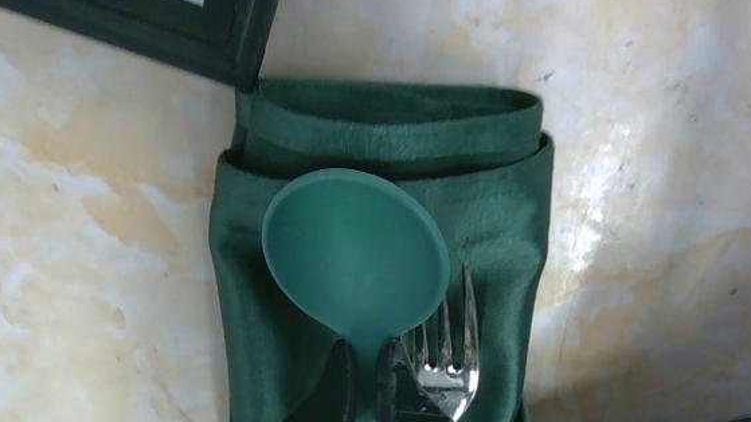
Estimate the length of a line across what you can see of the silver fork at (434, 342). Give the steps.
Physical size ≈ 1.9 cm
Opposite edges: (411, 342), (477, 342)
Size in pixels = 477 − 411 = 66 px
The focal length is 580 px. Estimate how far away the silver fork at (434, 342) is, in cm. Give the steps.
Distance from the camera = focal length × physical size ÷ size in pixels = 580 × 1.9 ÷ 66 = 16.7 cm
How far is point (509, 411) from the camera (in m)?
0.171
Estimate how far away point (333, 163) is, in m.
0.138
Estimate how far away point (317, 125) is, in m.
0.134
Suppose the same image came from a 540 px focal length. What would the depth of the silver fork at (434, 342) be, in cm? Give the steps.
Distance from the camera = focal length × physical size ÷ size in pixels = 540 × 1.9 ÷ 66 = 15.5 cm
